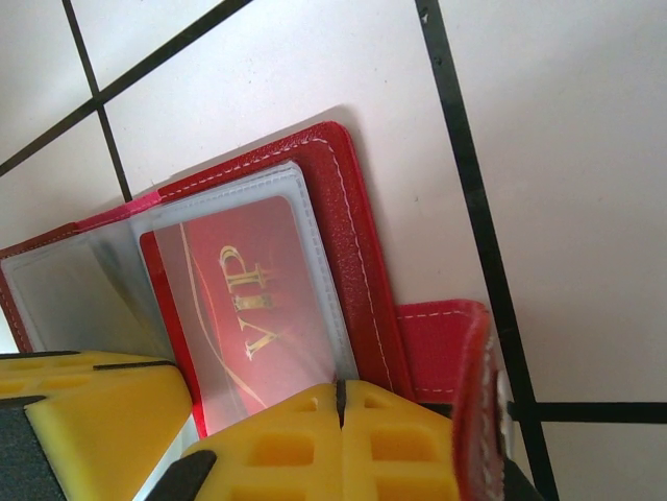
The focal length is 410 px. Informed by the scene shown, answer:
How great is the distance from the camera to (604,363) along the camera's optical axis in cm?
7.2

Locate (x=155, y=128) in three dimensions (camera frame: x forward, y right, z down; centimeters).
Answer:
(11.4, -4.9, -3.5)

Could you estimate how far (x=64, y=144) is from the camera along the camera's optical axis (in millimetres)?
137

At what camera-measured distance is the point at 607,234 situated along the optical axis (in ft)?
0.222

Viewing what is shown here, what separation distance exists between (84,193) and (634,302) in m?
0.153

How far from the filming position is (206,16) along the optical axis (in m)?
0.098

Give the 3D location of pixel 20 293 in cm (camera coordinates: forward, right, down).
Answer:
(17.3, -13.2, 1.6)

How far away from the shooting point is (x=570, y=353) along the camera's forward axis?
2.92 inches

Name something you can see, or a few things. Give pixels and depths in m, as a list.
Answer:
- tab strap [442,344]: 0.085 m

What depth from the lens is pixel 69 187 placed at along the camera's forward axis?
141 millimetres

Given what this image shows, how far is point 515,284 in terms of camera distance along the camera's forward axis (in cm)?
7.6

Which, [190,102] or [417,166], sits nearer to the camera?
[417,166]

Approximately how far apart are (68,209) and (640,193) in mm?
163

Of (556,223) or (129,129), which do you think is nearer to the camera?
(556,223)

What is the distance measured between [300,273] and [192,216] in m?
0.036

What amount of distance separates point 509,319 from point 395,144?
0.133 feet

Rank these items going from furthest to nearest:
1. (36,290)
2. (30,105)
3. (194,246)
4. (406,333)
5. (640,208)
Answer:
(36,290) > (30,105) > (194,246) > (406,333) > (640,208)

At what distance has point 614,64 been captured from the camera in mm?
63
